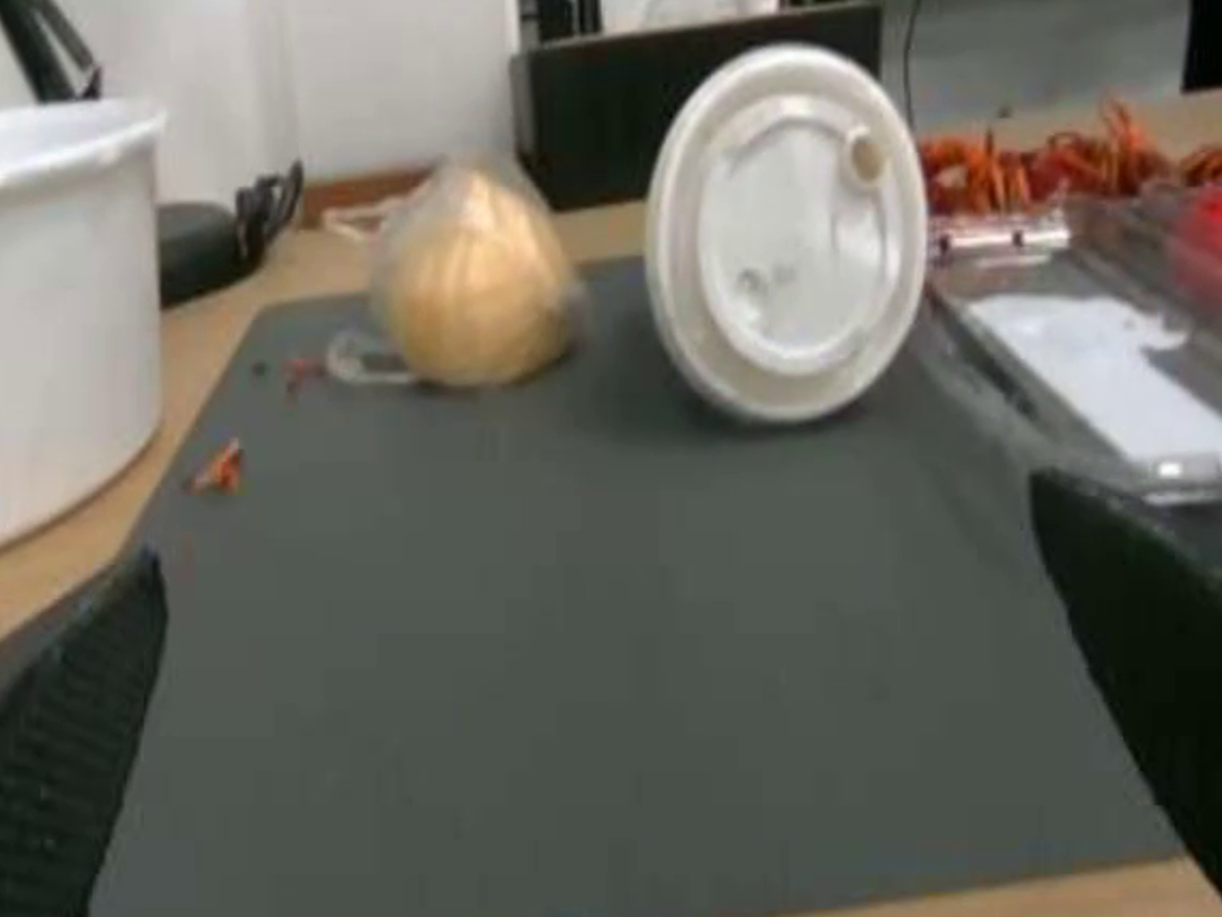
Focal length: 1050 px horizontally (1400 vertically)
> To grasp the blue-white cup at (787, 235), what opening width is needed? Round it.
9cm
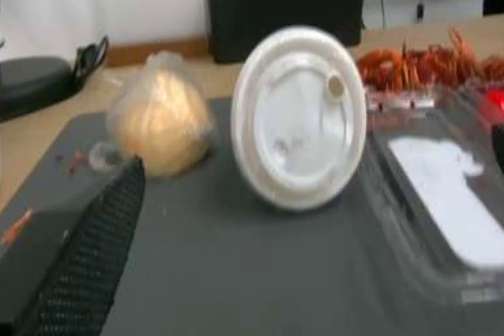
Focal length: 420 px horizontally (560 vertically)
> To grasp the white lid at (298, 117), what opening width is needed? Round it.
9cm
